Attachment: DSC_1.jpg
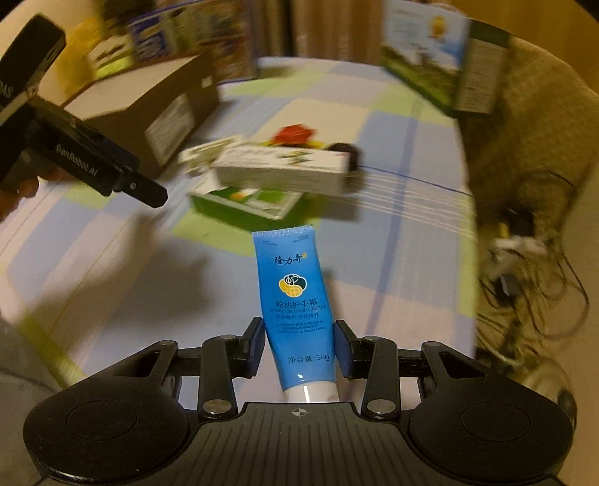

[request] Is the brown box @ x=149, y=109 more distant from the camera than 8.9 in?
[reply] Yes.
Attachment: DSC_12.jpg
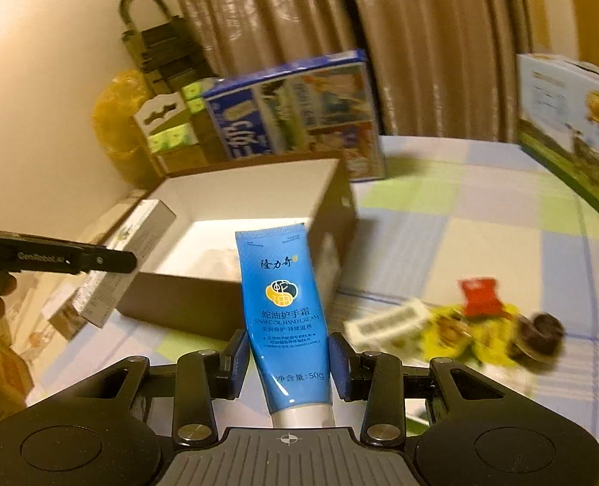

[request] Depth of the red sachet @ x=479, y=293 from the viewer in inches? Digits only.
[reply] 11.8
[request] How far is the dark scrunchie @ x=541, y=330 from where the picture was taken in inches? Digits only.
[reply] 9.4
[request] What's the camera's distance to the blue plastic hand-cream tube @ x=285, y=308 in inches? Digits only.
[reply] 5.8
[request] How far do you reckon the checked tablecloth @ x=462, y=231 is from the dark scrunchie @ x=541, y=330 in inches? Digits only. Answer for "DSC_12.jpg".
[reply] 7.9
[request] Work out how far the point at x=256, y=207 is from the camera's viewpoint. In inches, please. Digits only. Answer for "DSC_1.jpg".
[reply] 9.9
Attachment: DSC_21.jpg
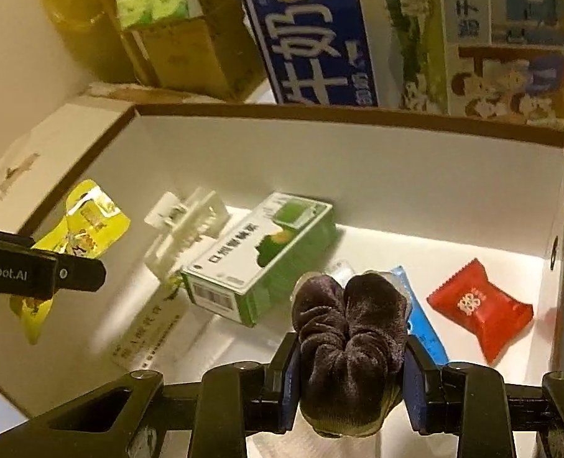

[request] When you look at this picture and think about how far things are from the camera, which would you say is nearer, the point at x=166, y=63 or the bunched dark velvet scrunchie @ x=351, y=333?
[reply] bunched dark velvet scrunchie @ x=351, y=333
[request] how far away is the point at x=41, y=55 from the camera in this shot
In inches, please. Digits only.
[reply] 55.4
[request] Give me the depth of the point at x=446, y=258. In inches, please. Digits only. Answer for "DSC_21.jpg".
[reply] 12.8
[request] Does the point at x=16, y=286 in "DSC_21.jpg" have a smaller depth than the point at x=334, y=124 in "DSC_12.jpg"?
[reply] Yes.
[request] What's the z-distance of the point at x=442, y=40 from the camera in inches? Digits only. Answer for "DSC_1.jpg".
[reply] 12.9
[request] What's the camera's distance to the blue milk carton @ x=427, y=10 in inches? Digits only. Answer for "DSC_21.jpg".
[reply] 11.6
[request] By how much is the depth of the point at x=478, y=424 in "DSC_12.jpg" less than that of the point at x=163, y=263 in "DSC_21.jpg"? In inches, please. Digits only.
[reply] 12.4
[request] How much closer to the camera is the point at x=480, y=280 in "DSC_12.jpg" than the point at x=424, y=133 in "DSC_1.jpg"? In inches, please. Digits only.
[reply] 2.3
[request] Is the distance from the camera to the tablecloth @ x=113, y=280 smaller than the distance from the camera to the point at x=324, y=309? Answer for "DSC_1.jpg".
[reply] No.
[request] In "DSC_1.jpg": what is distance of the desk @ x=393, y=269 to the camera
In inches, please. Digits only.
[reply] 9.5
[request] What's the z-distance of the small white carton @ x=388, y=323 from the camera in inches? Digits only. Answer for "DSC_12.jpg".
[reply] 12.3
